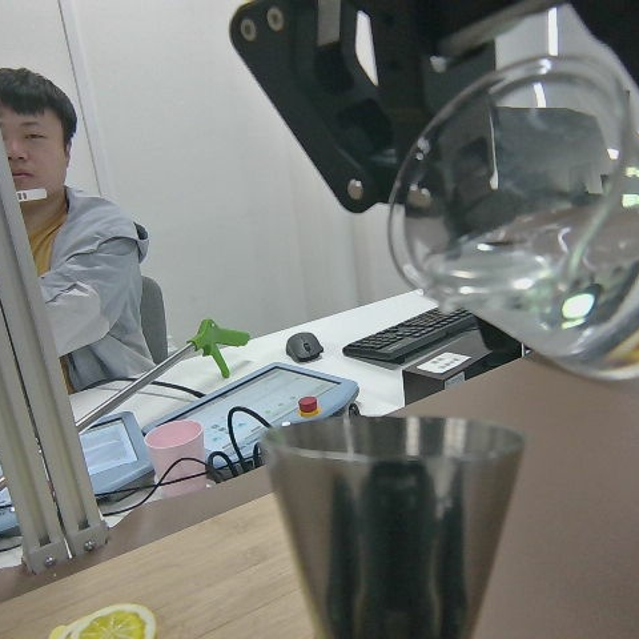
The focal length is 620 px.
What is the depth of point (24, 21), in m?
2.115
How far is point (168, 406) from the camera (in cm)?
107.6
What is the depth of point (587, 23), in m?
0.144
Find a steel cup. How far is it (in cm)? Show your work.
Location: (393, 526)
Endpoints: (285, 527), (502, 527)
Size in the image = 502 − 285 = 217 px
Actual size ≈ 4.5 cm
Distance = focal length × actual size / size in the image = 620 × 4.5 / 217 = 12.9 cm
